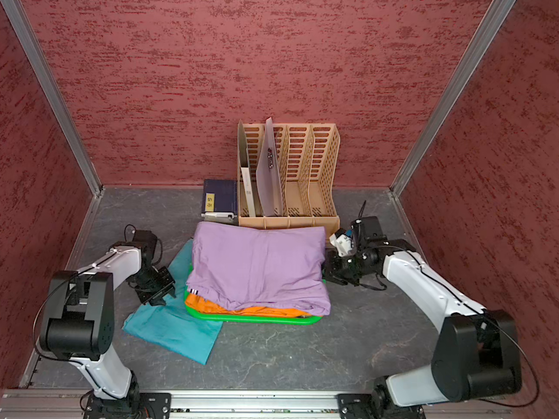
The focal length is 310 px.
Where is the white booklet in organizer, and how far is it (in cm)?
(248, 190), 92.4 cm
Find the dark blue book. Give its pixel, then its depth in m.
(219, 195), 1.201 m
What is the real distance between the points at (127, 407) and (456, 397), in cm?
59.4
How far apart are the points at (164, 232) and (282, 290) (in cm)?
48.3
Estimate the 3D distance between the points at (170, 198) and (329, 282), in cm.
66.6
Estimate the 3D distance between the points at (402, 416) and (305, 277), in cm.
36.3
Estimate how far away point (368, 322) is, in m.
0.902
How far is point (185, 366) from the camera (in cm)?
82.4
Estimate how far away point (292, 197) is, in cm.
120.2
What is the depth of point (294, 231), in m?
0.904
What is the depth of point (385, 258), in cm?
62.0
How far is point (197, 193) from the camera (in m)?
1.213
